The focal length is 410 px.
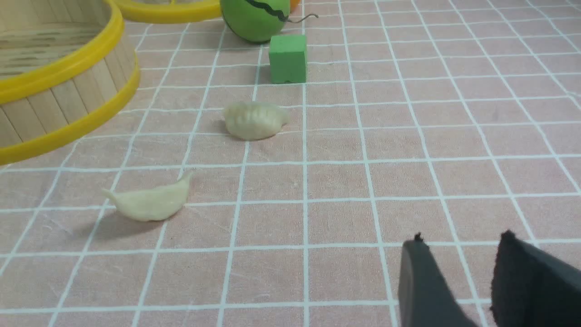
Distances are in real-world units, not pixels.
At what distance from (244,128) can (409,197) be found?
0.143 meters

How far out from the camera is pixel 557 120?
1.142ft

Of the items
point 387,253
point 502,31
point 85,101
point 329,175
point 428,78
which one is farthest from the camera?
point 502,31

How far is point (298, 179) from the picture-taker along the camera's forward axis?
0.311m

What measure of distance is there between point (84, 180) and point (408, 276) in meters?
0.298

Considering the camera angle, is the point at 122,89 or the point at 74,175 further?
the point at 122,89

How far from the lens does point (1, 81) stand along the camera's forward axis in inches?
11.91

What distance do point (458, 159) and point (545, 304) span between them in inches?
9.75

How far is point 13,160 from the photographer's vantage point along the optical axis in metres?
0.337

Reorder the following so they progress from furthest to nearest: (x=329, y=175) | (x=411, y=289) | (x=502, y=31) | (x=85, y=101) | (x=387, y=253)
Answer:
(x=502, y=31), (x=85, y=101), (x=329, y=175), (x=387, y=253), (x=411, y=289)

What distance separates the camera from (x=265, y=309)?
23.6 centimetres

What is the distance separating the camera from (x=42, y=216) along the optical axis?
295mm

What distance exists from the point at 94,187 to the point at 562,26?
515 millimetres

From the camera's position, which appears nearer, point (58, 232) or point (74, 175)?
point (58, 232)

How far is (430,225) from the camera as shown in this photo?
27.4 centimetres

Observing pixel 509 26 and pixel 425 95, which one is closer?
pixel 425 95

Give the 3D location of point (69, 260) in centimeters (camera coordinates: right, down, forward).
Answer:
(-14.8, 5.8, 26.7)

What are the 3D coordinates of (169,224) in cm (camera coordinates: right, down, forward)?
(-9.0, 3.7, 28.5)

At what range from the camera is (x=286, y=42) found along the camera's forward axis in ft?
1.303

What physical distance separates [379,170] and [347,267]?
0.297 ft

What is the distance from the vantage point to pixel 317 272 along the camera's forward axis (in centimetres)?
25.2

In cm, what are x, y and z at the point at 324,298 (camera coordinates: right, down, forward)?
(1.4, 7.4, 23.9)

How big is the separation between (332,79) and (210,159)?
0.506 ft
